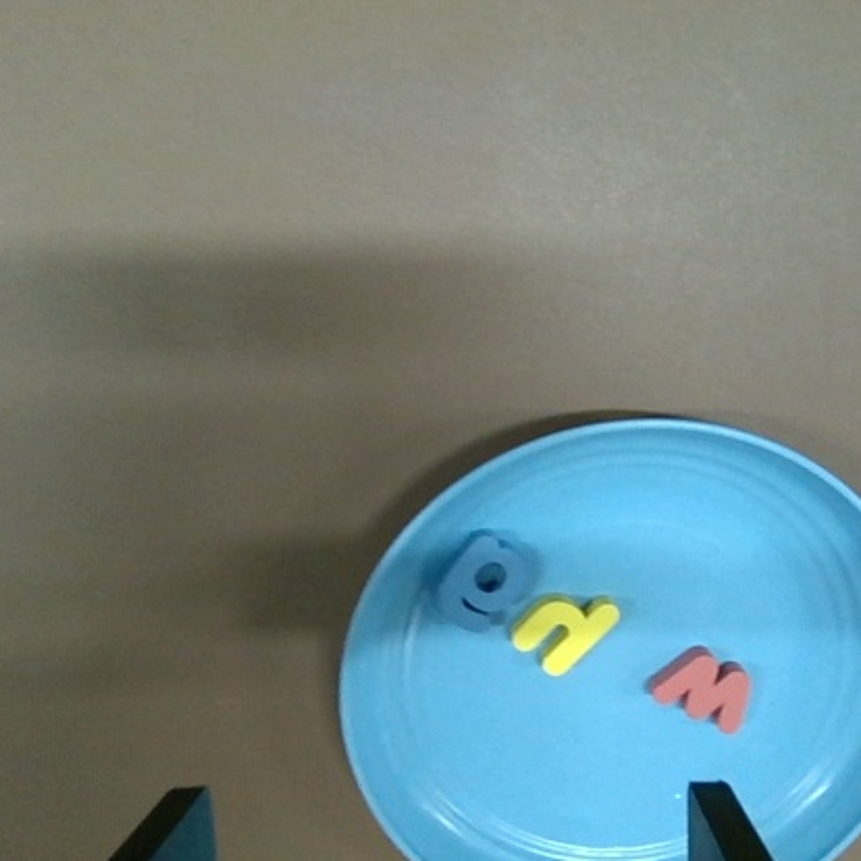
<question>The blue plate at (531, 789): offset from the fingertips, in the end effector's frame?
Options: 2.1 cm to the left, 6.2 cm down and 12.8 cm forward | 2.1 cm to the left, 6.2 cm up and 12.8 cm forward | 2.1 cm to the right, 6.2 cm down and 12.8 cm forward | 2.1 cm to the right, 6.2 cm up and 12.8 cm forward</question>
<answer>2.1 cm to the right, 6.2 cm down and 12.8 cm forward</answer>
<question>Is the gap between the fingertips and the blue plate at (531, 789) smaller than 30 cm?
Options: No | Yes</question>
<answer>Yes</answer>
